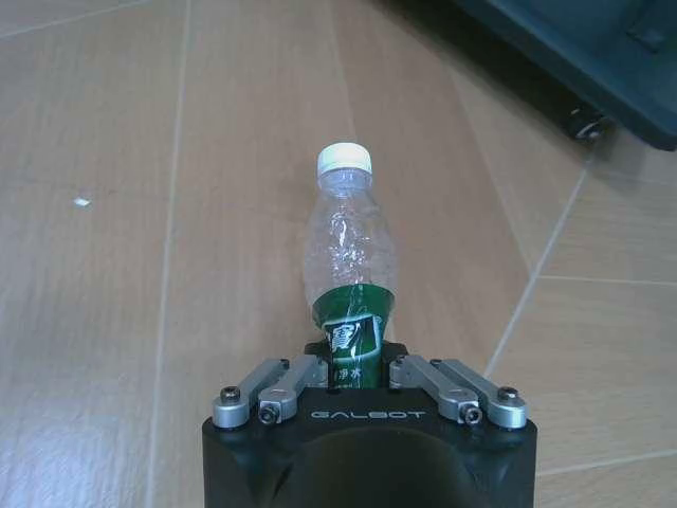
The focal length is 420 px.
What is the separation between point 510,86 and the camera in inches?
17.33

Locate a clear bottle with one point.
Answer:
(349,249)

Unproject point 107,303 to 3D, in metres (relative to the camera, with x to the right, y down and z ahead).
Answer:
(-0.123, 0.025, 0.224)

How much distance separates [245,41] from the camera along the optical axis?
354 mm

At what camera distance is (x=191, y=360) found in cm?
22.3

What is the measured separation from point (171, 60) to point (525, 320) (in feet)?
1.091

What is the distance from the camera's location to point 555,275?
0.331 m

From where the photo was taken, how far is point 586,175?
40.9 cm

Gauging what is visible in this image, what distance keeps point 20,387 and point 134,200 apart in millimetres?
118

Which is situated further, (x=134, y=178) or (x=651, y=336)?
(x=651, y=336)

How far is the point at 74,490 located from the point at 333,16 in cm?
42.5

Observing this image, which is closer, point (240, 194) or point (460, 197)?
point (240, 194)

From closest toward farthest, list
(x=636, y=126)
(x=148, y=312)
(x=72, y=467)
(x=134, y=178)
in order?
(x=72, y=467) < (x=148, y=312) < (x=134, y=178) < (x=636, y=126)

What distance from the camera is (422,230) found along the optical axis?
312mm

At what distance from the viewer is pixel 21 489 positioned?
0.593ft

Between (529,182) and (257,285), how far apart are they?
271mm

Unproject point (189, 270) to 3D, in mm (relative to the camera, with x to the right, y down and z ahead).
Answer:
(-85, 8, 245)

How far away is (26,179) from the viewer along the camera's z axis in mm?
244
